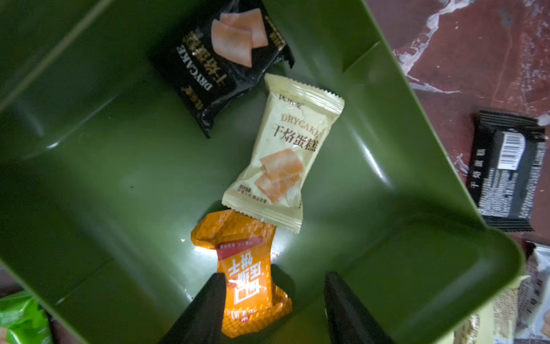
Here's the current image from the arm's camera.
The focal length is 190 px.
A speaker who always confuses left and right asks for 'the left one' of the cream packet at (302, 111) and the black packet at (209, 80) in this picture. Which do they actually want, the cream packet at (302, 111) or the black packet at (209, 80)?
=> the cream packet
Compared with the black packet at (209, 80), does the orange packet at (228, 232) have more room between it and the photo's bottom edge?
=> no
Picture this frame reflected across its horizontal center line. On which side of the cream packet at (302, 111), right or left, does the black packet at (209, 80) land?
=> left
